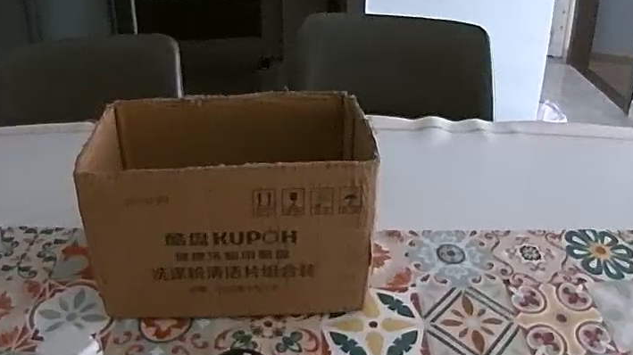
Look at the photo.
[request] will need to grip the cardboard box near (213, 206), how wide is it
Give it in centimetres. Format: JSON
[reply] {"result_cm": 22.4}
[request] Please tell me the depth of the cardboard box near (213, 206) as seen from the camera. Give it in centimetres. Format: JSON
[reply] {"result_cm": 40.5}
